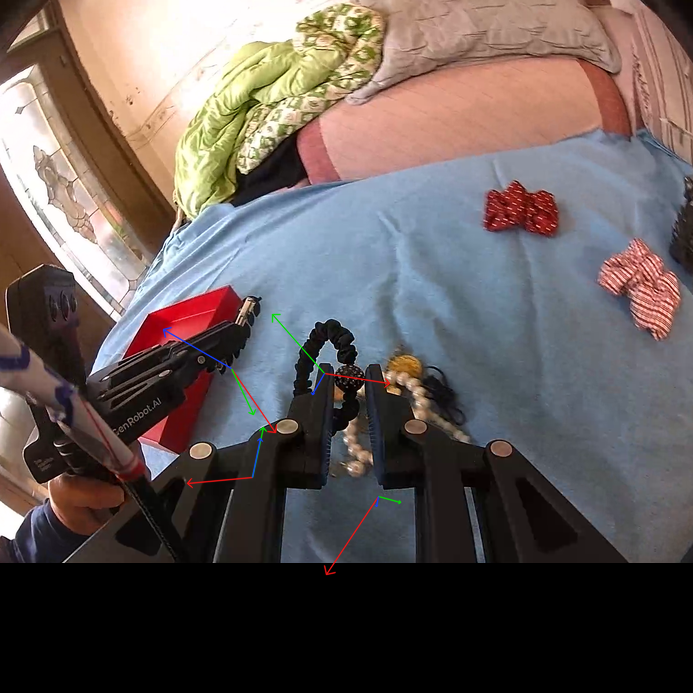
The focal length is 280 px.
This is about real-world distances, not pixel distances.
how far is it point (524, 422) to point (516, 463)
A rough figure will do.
12 centimeters
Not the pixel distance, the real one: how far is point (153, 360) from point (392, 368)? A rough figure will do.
18 centimeters
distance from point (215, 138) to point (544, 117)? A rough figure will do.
83 centimeters
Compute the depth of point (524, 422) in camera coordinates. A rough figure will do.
14 centimeters
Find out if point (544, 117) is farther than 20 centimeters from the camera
yes
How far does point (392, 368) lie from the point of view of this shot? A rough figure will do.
21 centimeters
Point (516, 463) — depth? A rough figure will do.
5 centimeters
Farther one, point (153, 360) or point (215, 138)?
point (215, 138)
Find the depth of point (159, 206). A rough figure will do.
111 centimeters
